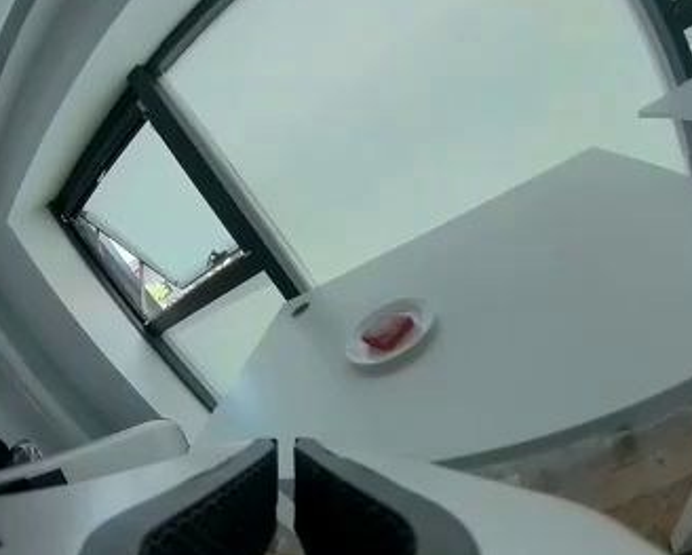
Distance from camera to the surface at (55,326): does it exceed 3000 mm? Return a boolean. false
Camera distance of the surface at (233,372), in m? Depth: 1.547 m.
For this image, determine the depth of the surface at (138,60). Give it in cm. Its depth is about 83.6 cm.
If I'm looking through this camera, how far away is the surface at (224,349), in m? 1.480 m, roughly.
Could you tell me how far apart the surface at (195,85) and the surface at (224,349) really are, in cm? About 118.6 cm.
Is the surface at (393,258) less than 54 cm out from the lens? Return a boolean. false
